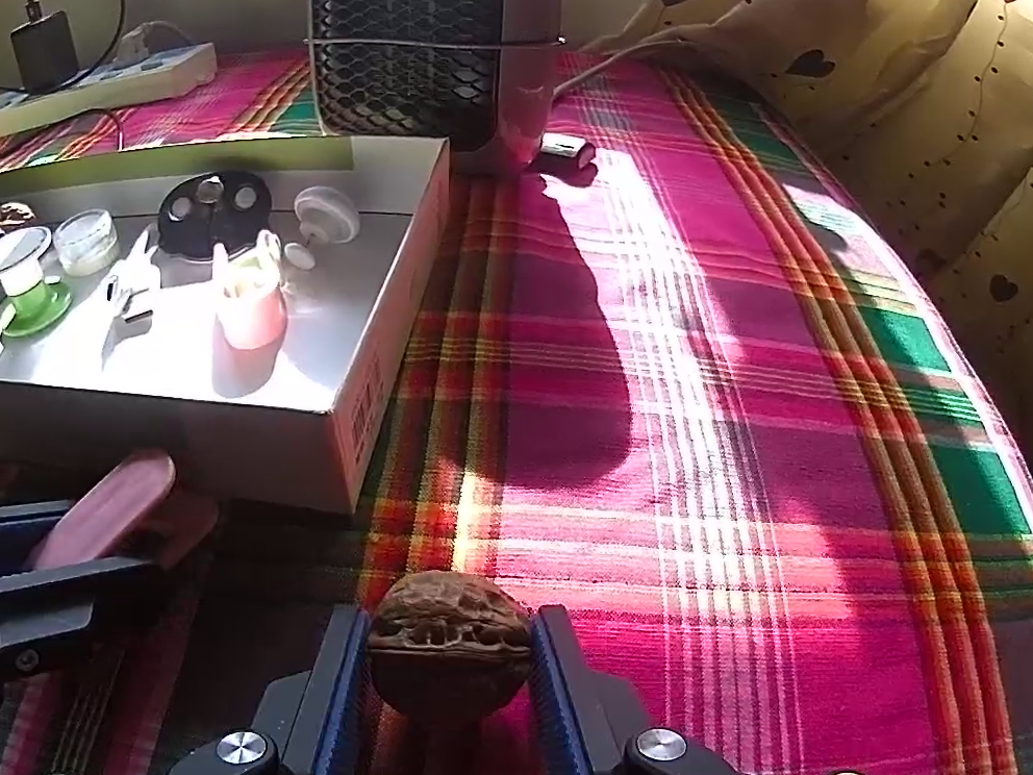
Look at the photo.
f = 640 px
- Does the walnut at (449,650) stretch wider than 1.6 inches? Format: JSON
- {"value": false}
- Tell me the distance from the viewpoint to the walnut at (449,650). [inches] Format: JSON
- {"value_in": 4.1}
